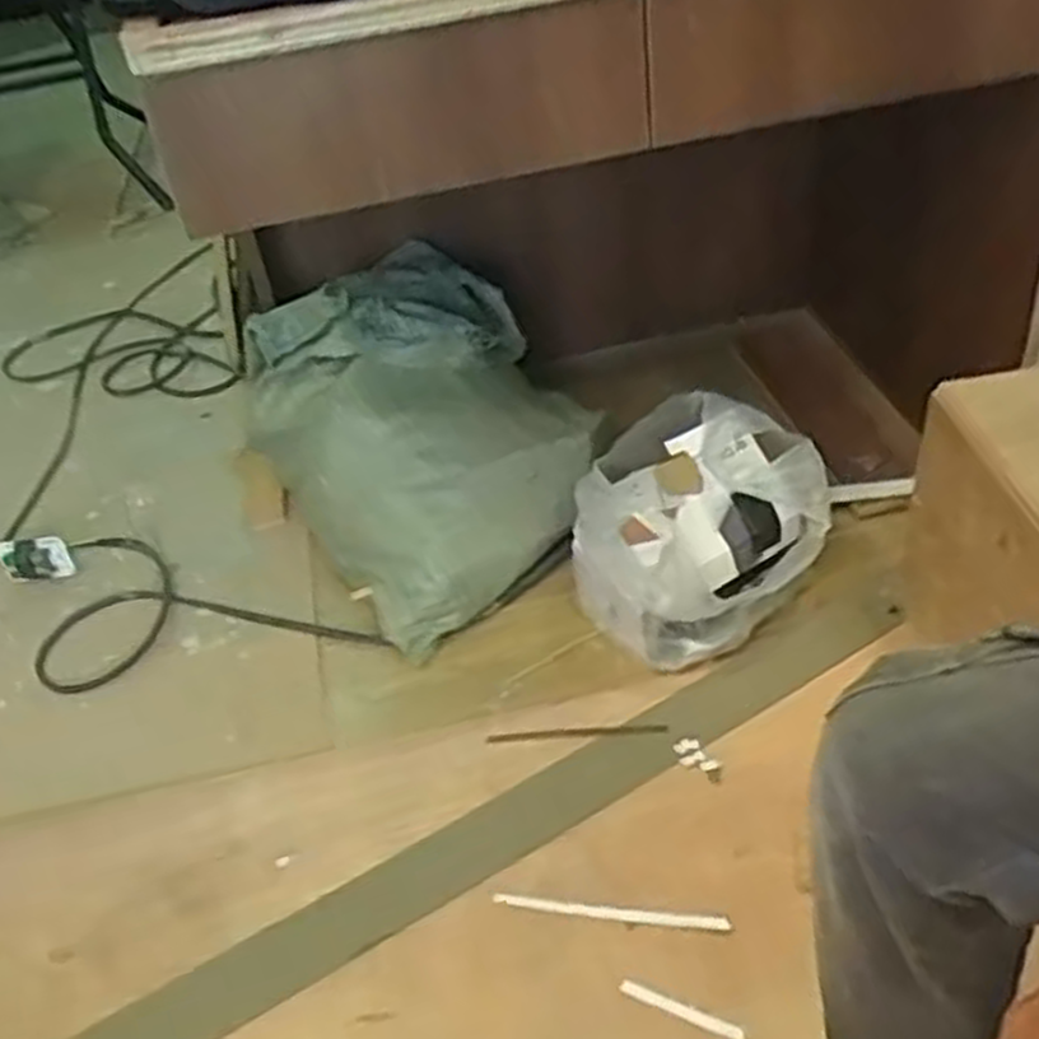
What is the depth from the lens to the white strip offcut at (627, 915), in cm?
103.8
